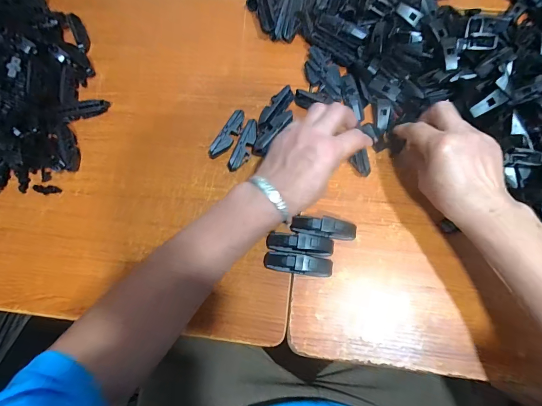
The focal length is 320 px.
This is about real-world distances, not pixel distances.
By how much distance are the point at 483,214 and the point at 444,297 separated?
4.50 inches

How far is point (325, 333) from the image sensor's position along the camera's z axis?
355 millimetres

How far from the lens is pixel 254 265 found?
38.0 centimetres

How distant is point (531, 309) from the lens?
10.36 inches

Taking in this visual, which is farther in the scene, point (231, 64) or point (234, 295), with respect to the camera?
point (231, 64)

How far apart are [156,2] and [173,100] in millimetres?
199

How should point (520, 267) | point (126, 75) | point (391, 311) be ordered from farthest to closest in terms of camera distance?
point (126, 75)
point (391, 311)
point (520, 267)

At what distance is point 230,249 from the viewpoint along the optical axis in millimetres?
305

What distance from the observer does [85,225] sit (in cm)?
41.4

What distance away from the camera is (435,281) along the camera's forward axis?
0.361 m

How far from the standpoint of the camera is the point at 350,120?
1.169 feet

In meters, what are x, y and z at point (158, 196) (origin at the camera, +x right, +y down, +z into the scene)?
(-0.143, -0.008, 0.413)

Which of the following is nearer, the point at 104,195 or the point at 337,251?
the point at 337,251

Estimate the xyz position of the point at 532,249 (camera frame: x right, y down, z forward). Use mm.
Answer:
(221, 39, 269)

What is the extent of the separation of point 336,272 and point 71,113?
425 mm

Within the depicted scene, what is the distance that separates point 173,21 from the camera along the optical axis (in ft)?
1.673

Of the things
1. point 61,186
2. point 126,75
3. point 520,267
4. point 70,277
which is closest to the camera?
point 520,267

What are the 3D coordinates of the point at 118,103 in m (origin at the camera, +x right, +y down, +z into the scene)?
(-0.220, -0.144, 0.463)

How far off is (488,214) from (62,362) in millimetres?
366

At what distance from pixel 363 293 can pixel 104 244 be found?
31.8 cm

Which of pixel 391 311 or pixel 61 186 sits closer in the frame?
pixel 391 311

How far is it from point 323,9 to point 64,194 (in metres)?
0.441

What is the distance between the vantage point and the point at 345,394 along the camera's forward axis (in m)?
0.414
